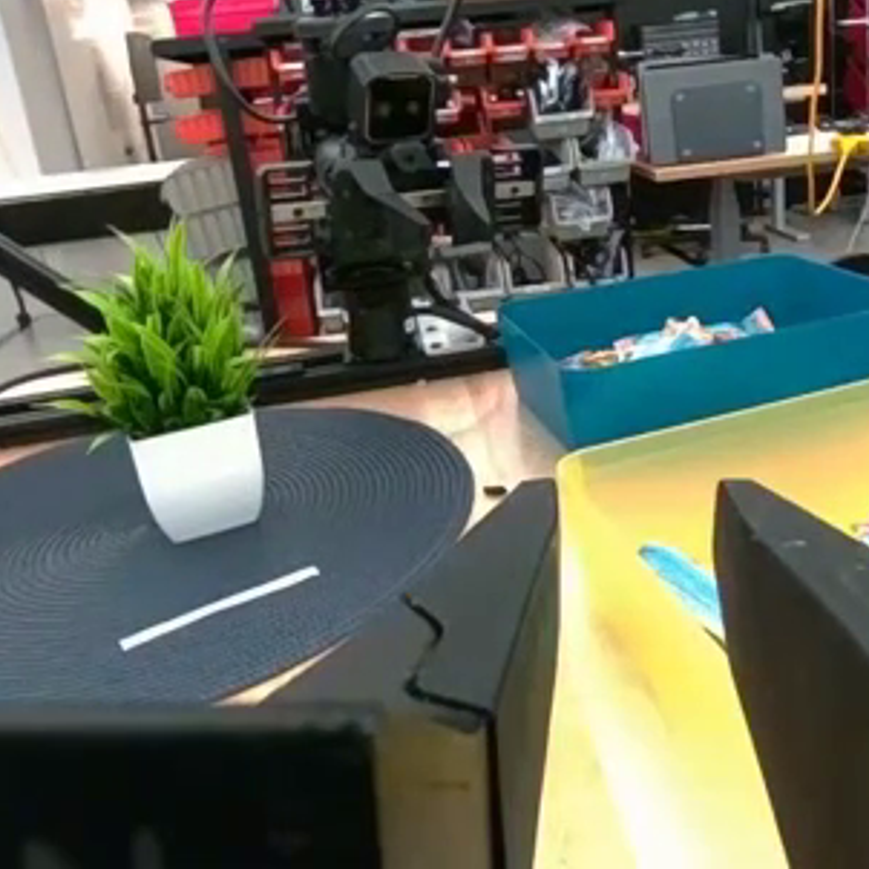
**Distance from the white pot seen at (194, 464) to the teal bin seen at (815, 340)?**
36.6cm

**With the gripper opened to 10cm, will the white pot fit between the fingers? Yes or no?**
yes

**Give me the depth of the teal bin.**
56.8cm

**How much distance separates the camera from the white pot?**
49.6cm

